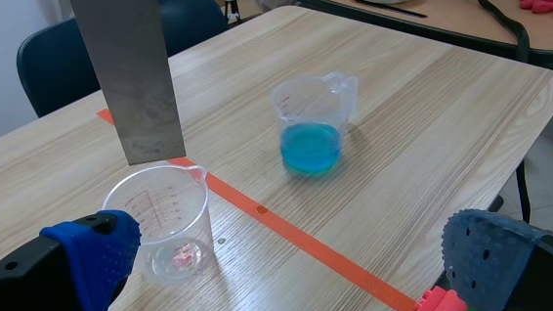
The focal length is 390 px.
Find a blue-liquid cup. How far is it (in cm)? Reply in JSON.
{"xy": [315, 106], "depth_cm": 48.4}
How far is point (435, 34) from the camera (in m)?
0.73
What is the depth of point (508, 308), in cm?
8.8
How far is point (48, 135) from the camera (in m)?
0.57
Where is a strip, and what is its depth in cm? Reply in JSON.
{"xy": [361, 277], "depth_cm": 36.5}
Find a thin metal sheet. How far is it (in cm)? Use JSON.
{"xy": [113, 0], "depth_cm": 18.9}
